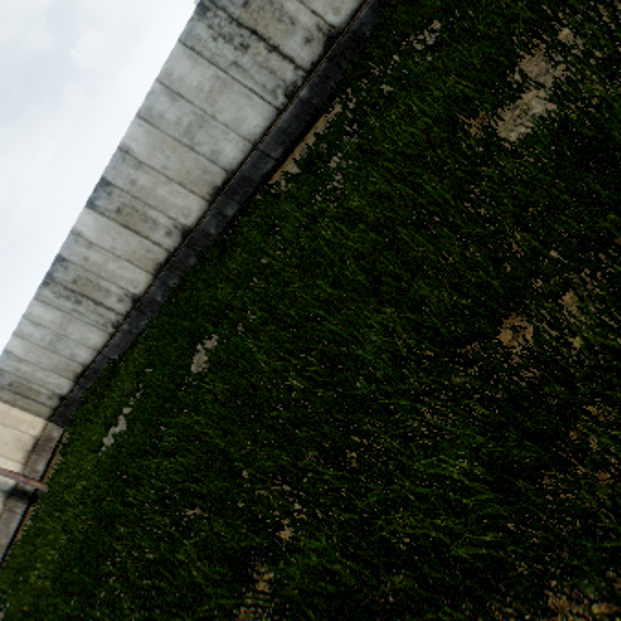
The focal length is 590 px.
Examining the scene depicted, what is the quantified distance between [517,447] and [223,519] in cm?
477

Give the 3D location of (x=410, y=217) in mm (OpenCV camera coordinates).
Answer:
(1167, -1098, 6786)

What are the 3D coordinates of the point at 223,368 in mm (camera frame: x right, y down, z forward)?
(-1517, 976, 10332)

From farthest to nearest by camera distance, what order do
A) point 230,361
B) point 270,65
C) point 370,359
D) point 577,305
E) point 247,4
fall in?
1. point 270,65
2. point 247,4
3. point 230,361
4. point 370,359
5. point 577,305

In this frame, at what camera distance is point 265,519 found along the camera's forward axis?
6768 mm

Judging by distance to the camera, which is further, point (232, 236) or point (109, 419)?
point (109, 419)

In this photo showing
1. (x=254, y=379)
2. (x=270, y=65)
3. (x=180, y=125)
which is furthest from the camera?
(x=180, y=125)

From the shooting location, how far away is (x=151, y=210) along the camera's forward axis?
1719cm

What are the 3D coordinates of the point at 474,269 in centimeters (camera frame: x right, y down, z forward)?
(147, -38, 523)

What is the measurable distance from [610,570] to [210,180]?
1467 centimetres

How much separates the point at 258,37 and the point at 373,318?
9.58 metres

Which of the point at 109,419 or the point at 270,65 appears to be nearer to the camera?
the point at 270,65

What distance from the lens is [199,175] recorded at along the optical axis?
16.2 metres

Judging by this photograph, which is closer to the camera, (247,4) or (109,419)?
(247,4)

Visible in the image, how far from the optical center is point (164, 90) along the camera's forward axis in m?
14.5

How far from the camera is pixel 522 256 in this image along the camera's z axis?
4.93 metres

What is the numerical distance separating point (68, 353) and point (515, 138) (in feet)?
65.4

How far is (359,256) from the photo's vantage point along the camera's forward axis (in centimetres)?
763

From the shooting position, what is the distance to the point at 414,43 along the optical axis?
433 inches

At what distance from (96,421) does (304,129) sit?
36.5 ft

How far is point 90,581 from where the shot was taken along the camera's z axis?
10.9 m

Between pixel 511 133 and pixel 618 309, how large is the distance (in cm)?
320

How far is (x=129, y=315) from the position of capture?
2052 centimetres
